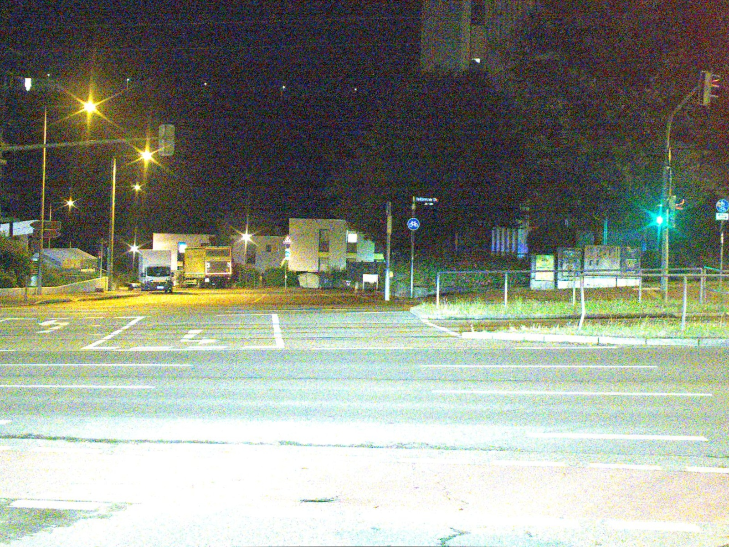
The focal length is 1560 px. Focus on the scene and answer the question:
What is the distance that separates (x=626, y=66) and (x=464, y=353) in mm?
42798

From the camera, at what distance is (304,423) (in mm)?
14136

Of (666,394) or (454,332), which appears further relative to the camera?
(454,332)

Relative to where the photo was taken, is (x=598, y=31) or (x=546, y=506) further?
(x=598, y=31)

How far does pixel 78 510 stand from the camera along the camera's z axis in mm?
9215

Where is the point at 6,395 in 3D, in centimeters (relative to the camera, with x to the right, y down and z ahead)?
(-370, 126, 1616)

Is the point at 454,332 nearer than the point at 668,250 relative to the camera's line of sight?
Yes

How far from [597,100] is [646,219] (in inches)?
173

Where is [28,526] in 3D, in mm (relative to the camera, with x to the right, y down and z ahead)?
(-1862, 1390, 8658)

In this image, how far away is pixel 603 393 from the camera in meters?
17.1

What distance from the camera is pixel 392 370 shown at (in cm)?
1972

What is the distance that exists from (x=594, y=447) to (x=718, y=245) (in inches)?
1845

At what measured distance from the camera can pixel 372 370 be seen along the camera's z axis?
19747mm

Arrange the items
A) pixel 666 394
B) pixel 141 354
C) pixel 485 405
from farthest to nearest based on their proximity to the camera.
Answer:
pixel 141 354, pixel 666 394, pixel 485 405

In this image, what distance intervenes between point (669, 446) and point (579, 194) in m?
39.8

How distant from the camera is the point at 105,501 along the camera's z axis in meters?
9.53

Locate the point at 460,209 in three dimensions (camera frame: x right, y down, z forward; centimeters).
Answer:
(364, -240, 5909)

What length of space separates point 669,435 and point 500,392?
11.8 ft

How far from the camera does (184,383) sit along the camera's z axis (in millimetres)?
17882

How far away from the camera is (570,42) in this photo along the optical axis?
5371 centimetres

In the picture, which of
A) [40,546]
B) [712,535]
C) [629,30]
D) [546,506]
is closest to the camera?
[40,546]

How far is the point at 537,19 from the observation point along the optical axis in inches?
2481

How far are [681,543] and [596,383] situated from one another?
9.69 m
